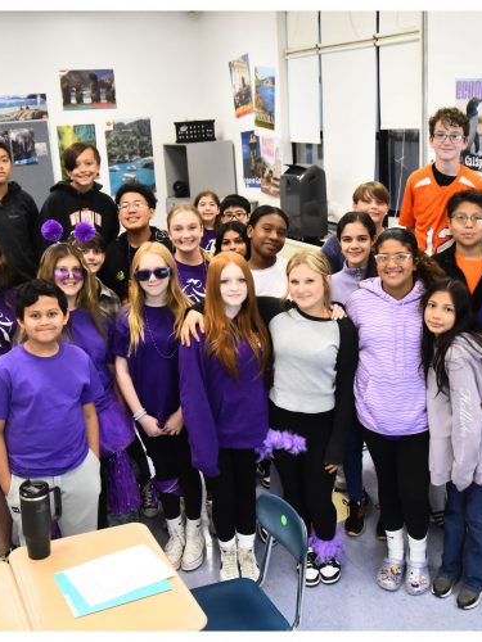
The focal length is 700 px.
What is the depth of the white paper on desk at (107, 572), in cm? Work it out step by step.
Edges: (63, 596), (168, 564)
Actual size ≈ 31.2 cm
Size in the image = √((168 − 63)² + (596 − 564)²) = 110 px
Distance from the camera = focal length × actual size ÷ size in the image = 700 × 31.2 ÷ 110 = 198.5 cm
